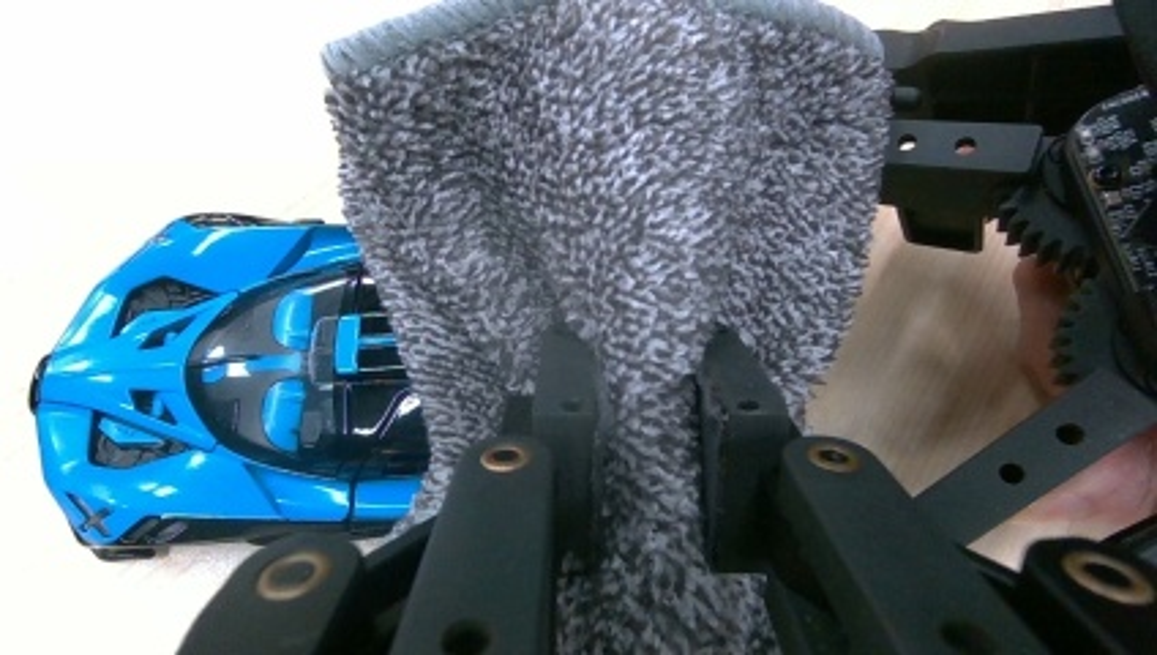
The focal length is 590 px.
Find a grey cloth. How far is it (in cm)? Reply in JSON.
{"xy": [601, 206], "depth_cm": 8.5}
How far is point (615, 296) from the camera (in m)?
0.084
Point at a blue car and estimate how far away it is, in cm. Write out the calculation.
Location: (206, 369)
Endpoints: (209, 213), (239, 539)
Apparent size = sqrt((239 - 209)^2 + (539 - 213)^2) = 327 px
Real size ≈ 6.6 cm
Distance from the camera = focal length * real size / apparent size = 590 * 6.6 / 327 = 11.9 cm
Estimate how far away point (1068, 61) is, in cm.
10.1
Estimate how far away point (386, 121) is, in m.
0.086
